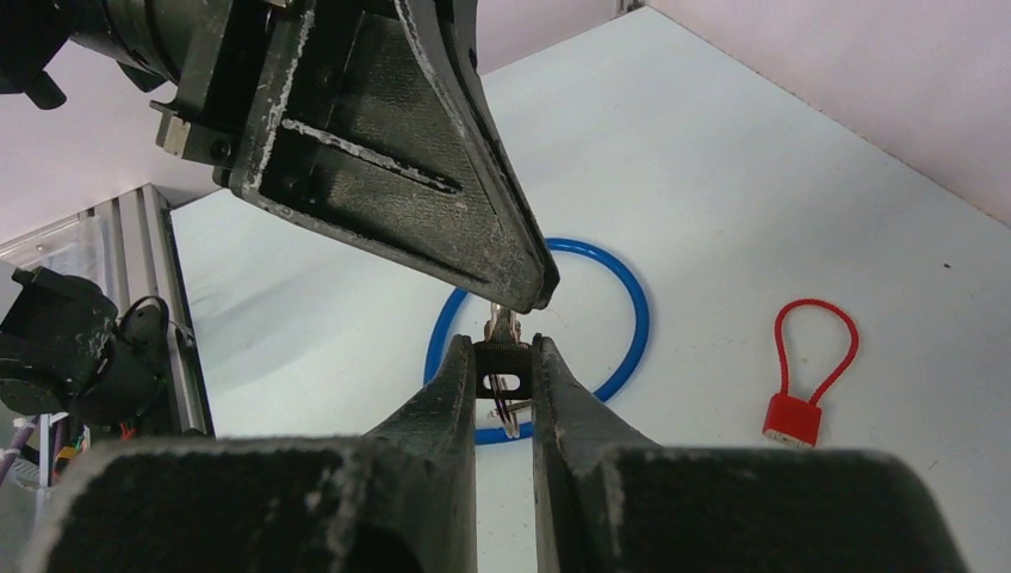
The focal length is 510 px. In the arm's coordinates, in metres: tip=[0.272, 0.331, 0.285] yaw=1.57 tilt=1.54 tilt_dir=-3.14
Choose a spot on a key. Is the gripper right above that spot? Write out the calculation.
Key: at (502, 365)
Spot straight below the gripper: (507, 347)
Offset right in the picture ≈ -0.001 m
Offset up in the picture ≈ -0.012 m
Picture right, in the arm's axes = (cos(yaw), sin(yaw)) = (cos(1.57), sin(1.57)) = (0.001, 1.000)
Picture up, in the arm's axes = (-sin(yaw), cos(yaw)) = (-1.000, 0.001)
Move = offset right × picture right + offset up × picture up = -0.001 × (0.001, 1.000) + (-0.012) × (-1.000, 0.001) = (0.012, -0.001) m
New position = tip + move = (0.272, 0.331) + (0.012, -0.001) = (0.284, 0.330) m
Distance to move = √(0.012² + (-0.001)²) = 0.012 m
Lined up (within 0.02 m)? 0.012 < 0.02, so yes
